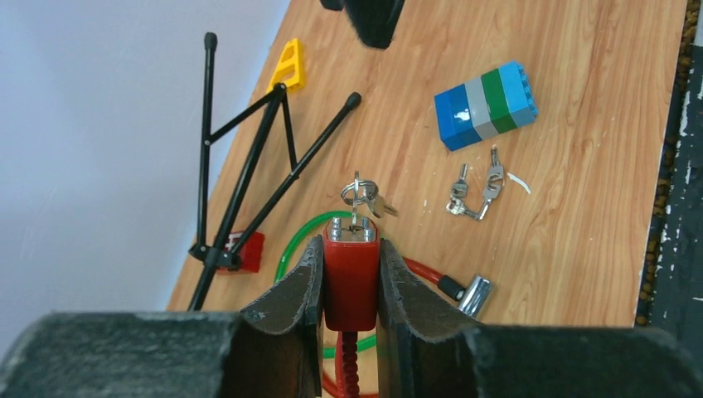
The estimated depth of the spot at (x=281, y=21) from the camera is 828 mm.
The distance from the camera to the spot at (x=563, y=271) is 317 mm.
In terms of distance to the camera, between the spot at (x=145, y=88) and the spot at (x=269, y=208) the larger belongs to the spot at (x=145, y=88).
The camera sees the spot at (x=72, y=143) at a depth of 577 mm.
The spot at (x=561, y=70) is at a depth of 380 mm.
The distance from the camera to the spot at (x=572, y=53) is 379 mm.
